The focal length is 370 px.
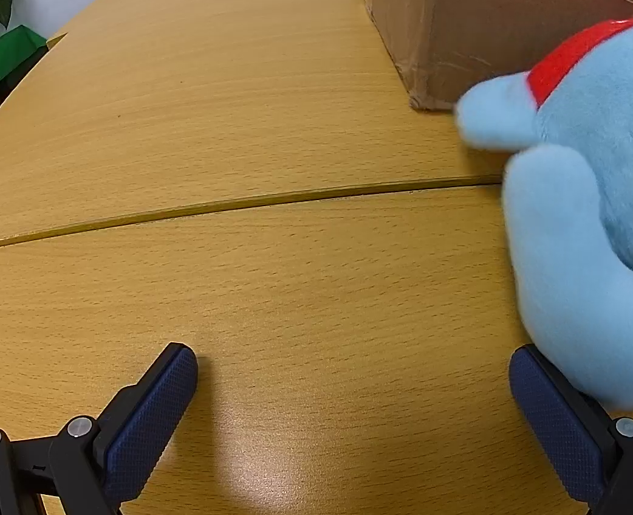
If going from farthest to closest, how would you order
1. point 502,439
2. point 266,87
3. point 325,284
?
1. point 266,87
2. point 325,284
3. point 502,439

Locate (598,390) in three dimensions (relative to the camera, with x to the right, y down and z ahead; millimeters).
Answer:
(69, 35, 69)

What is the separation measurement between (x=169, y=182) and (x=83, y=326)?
0.082 meters

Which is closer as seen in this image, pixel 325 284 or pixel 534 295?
pixel 534 295

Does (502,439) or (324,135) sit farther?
(324,135)

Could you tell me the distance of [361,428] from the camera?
109mm

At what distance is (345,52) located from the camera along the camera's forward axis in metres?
0.237

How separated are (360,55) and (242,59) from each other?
0.087 meters

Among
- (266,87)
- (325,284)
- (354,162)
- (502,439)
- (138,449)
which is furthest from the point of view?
(266,87)

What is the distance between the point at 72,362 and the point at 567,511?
0.630 feet

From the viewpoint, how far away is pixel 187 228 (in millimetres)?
159

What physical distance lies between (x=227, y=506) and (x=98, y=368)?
72 millimetres

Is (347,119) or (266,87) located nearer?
(347,119)

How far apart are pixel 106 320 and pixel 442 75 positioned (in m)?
0.194

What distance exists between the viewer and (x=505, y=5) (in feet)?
0.405

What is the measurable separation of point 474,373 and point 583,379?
0.045m

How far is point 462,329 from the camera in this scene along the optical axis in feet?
0.408

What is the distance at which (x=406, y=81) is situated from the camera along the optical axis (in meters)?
0.190

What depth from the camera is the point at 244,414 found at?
114 millimetres

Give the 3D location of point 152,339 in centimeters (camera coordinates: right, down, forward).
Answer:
(-6.3, 3.2, 13.1)

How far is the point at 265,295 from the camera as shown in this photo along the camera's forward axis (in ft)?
0.454

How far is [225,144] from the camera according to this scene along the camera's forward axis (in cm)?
18.8

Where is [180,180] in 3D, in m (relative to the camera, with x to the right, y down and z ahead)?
(-0.069, -0.037, 0.176)
